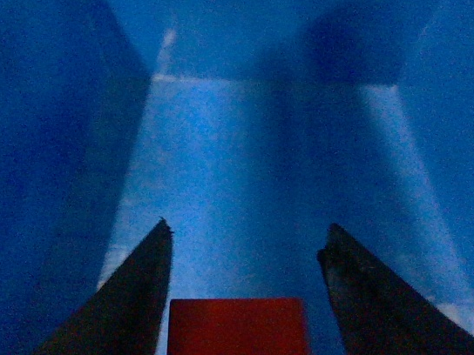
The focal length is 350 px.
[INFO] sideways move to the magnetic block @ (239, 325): 0.003m left
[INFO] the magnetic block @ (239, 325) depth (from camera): 0.080m
